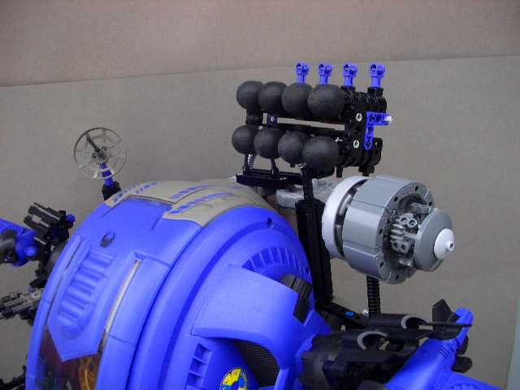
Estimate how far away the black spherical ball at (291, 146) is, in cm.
34.9
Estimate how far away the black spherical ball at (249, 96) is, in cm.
38.4
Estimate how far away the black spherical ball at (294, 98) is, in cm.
34.3
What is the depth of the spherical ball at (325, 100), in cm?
33.2
